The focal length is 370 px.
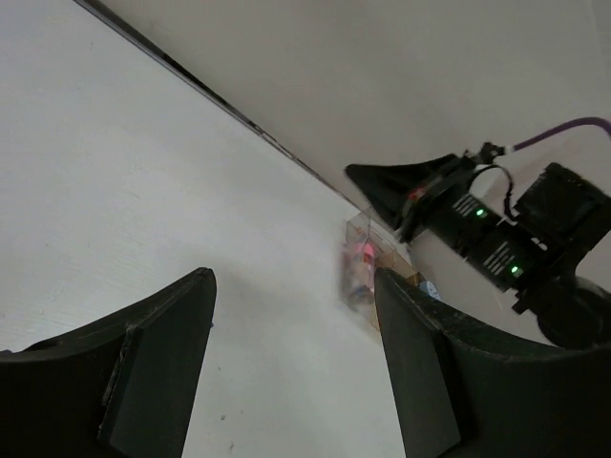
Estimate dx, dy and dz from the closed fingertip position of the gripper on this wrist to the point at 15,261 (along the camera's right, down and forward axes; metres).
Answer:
(-0.221, 0.005, 0.138)

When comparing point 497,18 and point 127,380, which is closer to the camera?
point 127,380

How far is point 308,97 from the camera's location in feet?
2.271

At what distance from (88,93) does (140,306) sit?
1.417 feet

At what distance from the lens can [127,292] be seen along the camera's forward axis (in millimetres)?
343

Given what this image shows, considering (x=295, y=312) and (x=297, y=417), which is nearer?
(x=297, y=417)

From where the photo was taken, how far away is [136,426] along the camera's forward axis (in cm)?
8.1

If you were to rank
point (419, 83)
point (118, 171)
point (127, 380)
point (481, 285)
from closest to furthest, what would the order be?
point (127, 380) → point (118, 171) → point (419, 83) → point (481, 285)

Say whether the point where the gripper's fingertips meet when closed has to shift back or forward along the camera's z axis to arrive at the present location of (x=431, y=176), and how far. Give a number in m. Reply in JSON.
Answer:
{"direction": "forward", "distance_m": 0.216}

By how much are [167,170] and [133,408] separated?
426 millimetres

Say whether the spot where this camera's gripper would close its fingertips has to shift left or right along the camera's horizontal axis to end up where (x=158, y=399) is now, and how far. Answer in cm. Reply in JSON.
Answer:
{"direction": "left", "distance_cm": 3.2}

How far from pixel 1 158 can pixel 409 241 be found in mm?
388

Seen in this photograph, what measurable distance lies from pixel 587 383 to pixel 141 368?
8.2 centimetres

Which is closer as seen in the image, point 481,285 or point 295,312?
point 295,312

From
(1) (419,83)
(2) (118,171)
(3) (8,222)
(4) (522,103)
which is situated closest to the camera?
(3) (8,222)

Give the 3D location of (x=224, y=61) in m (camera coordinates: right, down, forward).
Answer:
(-0.140, -0.291, 0.625)

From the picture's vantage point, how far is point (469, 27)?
2.032 ft

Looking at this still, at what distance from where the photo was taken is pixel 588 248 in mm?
308

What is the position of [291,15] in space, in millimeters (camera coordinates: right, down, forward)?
(-26, -341, 578)

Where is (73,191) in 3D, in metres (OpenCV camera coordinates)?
(-0.224, -0.041, 0.353)

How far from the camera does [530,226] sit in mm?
328

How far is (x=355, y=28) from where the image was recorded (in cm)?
60.2

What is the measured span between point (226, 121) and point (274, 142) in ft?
0.433

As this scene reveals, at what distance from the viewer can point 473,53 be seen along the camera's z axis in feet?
2.152

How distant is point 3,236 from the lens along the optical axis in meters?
0.289

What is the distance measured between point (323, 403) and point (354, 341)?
0.143 m

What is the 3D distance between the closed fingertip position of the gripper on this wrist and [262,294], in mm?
342
